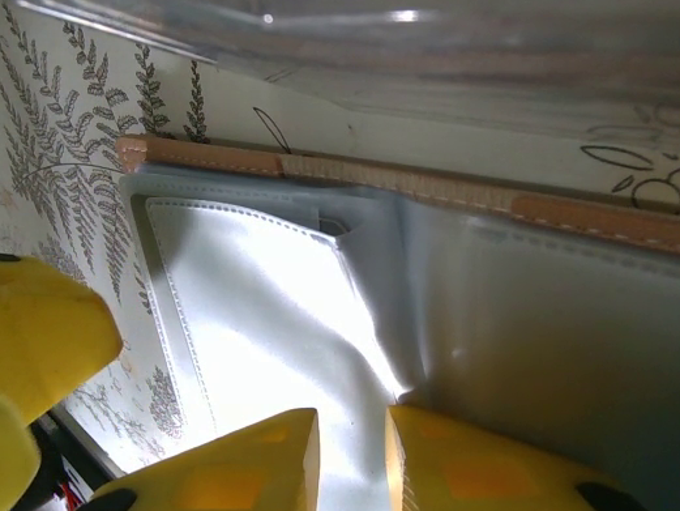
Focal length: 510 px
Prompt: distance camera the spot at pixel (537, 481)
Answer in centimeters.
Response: Looks like 6.4 cm.

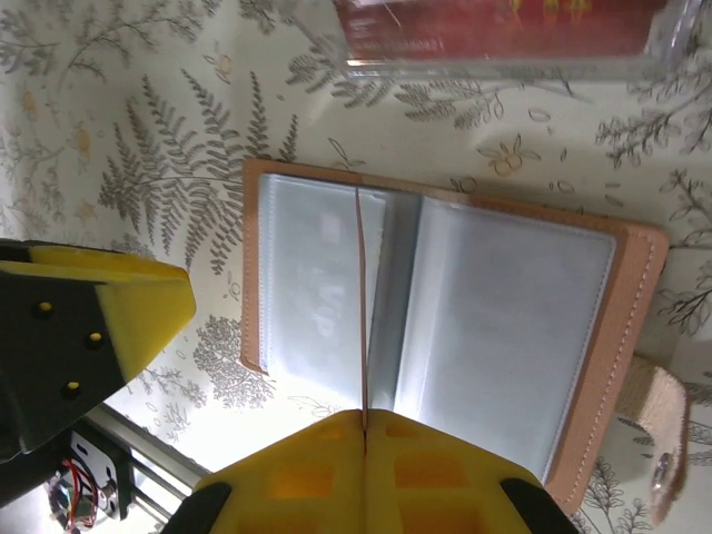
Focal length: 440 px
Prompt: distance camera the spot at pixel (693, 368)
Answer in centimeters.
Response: Looks like 13.0 cm.

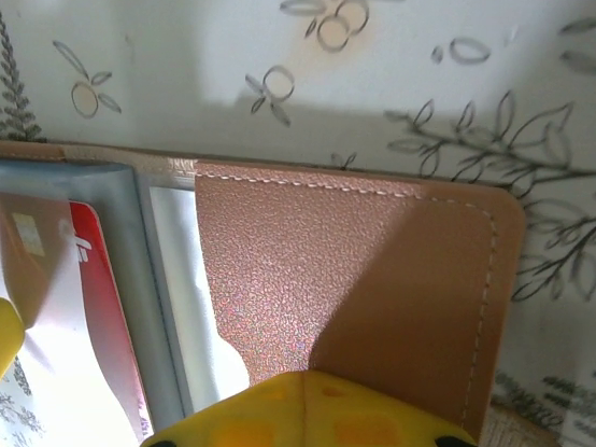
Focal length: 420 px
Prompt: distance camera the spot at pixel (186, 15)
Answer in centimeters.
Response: Looks like 7.7 cm.

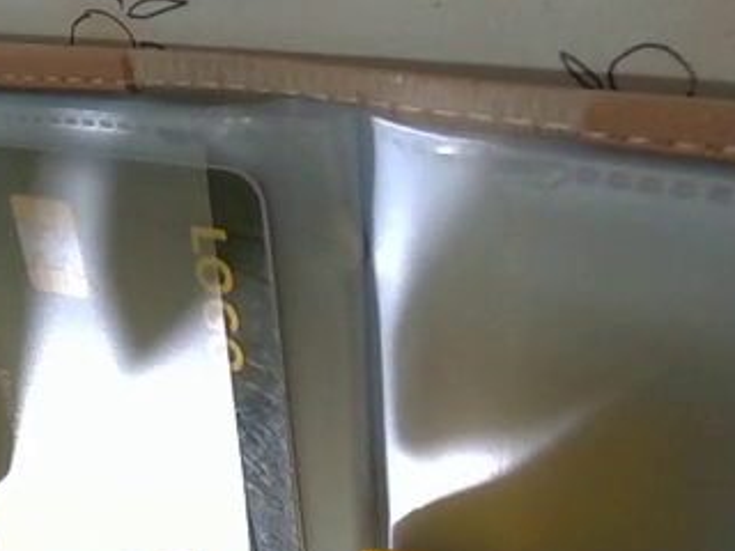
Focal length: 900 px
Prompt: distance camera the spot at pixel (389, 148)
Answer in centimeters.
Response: Looks like 7.6 cm.

